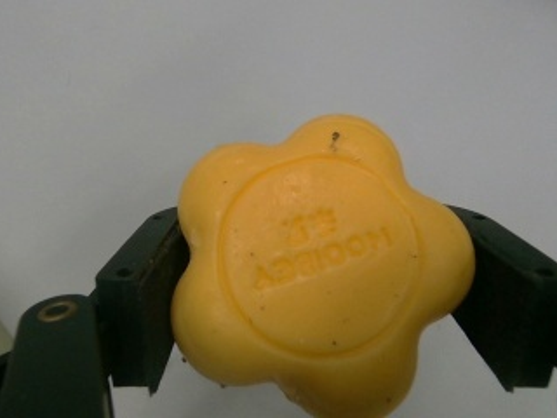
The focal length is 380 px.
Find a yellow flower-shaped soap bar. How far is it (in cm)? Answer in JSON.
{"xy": [331, 265], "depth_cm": 6.7}
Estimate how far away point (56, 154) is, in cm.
18.1
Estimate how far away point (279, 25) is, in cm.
20.9
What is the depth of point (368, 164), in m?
0.074
